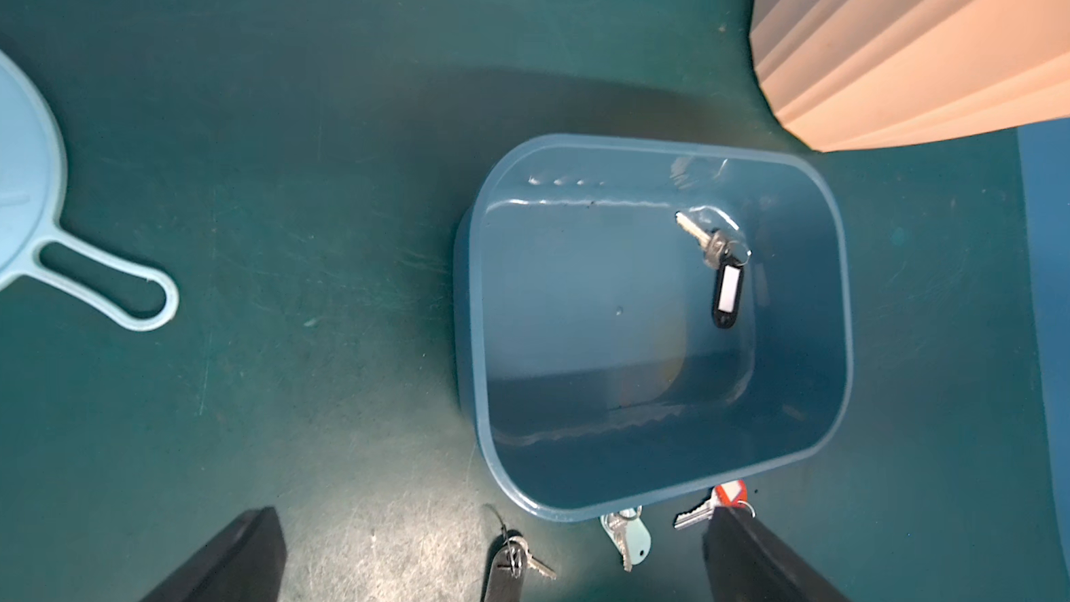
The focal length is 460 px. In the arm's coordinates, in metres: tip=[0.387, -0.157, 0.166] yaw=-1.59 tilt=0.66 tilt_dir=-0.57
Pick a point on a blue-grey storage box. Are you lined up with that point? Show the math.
Blue-grey storage box: pixel (626, 405)
Where the gripper would land if lowered straight down: (385, 376)
Error right in the image ≈ 0.149 m
Error up in the image ≈ -0.027 m
Image right, in the arm's axes = (cos(yaw), sin(yaw)) = (cos(-1.59), sin(-1.59)) = (-0.019, -1.000)
Image up, in the arm's axes = (-sin(yaw), cos(yaw)) = (1.000, -0.019)
Move = error right × image right + error up × image up = 0.149 × (-0.019, -1.000) + (-0.027) × (1.000, -0.019) = (-0.030, -0.148) m
Goal = tip + move = (0.387, -0.157) + (-0.030, -0.148) = (0.357, -0.305) m
Length of the move = √((-0.030)² + (-0.148)²) = 0.151 m
Lined up (within 0.02 m)? 0.151 ≥ 0.02, so no
